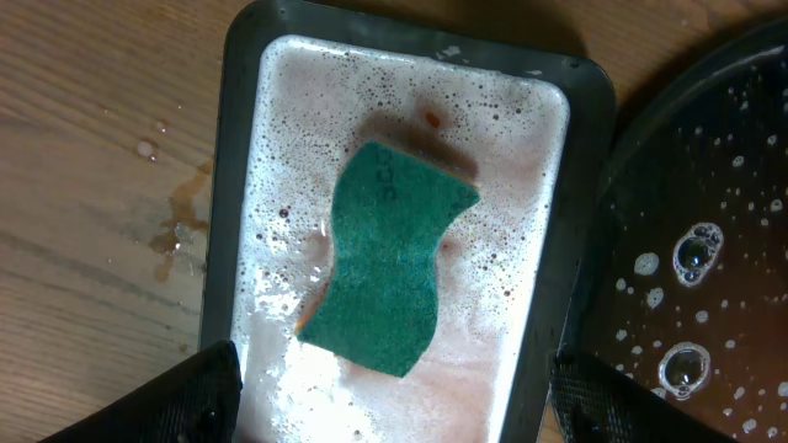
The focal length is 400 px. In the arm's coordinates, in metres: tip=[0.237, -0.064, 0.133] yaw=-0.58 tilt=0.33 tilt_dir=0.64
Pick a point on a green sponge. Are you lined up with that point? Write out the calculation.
Green sponge: pixel (388, 257)
Where the gripper would land: (369, 253)
Error right in the picture ≈ 0.010 m
Error up in the picture ≈ -0.002 m
Picture right, in the arm's axes = (cos(yaw), sin(yaw)) = (cos(-0.58), sin(-0.58)) = (0.836, -0.548)
Picture up, in the arm's axes = (-sin(yaw), cos(yaw)) = (0.548, 0.836)
Move = error right × picture right + error up × picture up = 0.010 × (0.836, -0.548) + (-0.002) × (0.548, 0.836) = (0.007, -0.007) m
New position = tip + move = (0.237, -0.064) + (0.007, -0.007) = (0.244, -0.071) m
Length of the move = √(0.007² + (-0.007)²) = 0.010 m
Lined up (within 0.02 m)? 0.010 < 0.02, so yes
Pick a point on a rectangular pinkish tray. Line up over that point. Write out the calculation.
Rectangular pinkish tray: pixel (232, 185)
Where the gripper would land: (369, 253)
Error right in the picture ≈ -0.072 m
Error up in the picture ≈ 0.035 m
Picture right, in the arm's axes = (cos(yaw), sin(yaw)) = (cos(-0.58), sin(-0.58)) = (0.836, -0.548)
Picture up, in the arm's axes = (-sin(yaw), cos(yaw)) = (0.548, 0.836)
Move = error right × picture right + error up × picture up = -0.072 × (0.836, -0.548) + 0.035 × (0.548, 0.836) = (-0.041, 0.069) m
New position = tip + move = (0.237, -0.064) + (-0.041, 0.069) = (0.196, 0.005) m
Length of the move = √((-0.041)² + 0.069²) = 0.080 m
Lined up before the move (within 0.02 m)? 0.080 ≥ 0.02, so no
